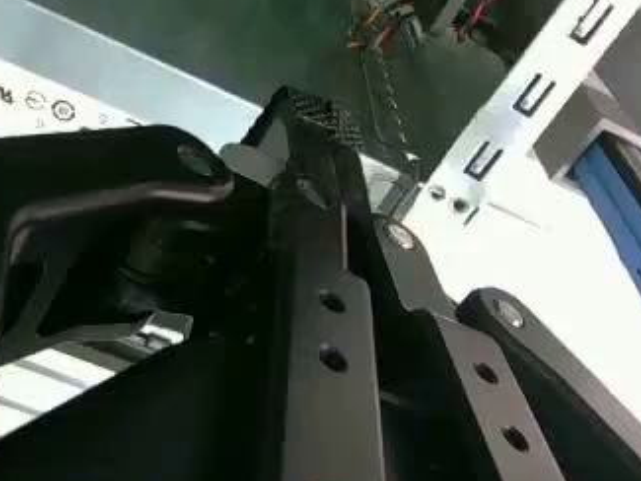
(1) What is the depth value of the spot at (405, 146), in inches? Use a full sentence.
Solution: In camera coordinates, the spot at (405, 146) has a depth of 9.4 inches.
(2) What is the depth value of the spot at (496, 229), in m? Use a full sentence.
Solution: The range from the camera to the spot at (496, 229) is 0.440 metres.
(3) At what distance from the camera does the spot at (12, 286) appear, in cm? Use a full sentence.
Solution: Seen from the camera, the spot at (12, 286) lies at a depth of 8.9 centimetres.
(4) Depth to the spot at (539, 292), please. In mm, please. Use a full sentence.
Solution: Measured from the camera, the spot at (539, 292) is 467 millimetres away.
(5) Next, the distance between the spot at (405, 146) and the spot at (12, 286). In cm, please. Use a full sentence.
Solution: The vector from the spot at (405, 146) to the spot at (12, 286) has a length of 16.5 centimetres.
